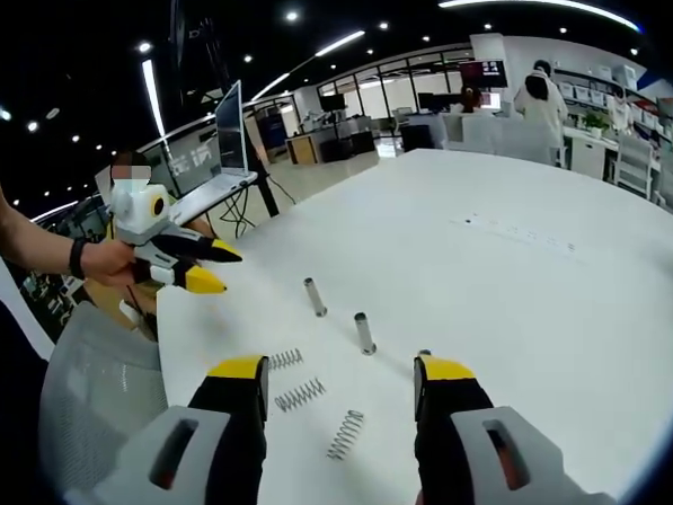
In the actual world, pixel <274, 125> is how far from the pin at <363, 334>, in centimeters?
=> About 627.0 cm.
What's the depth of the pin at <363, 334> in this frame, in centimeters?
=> About 22.9 cm.
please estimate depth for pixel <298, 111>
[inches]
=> About 209.2 in.
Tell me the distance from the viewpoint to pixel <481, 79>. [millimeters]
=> About 1889 mm.
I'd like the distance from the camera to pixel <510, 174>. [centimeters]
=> About 57.5 cm.
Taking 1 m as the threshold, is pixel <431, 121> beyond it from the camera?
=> Yes.
